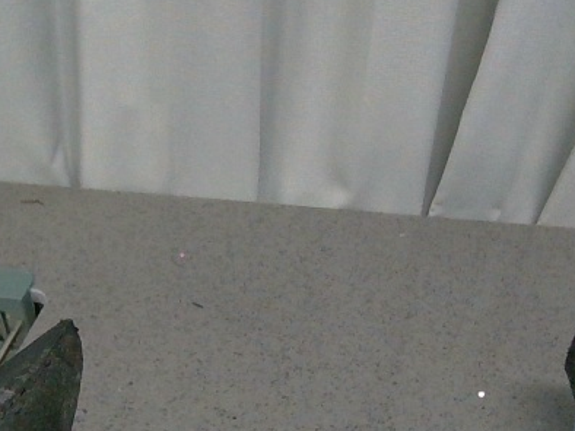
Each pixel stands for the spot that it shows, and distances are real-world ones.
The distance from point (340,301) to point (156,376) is 7.1 inches.
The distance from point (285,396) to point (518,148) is 14.5 inches.
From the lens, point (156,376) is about 17.2 inches away.
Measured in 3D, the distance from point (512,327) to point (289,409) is 8.9 inches.
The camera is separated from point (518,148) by 24.3 inches.
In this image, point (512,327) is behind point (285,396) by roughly 3.6 inches.
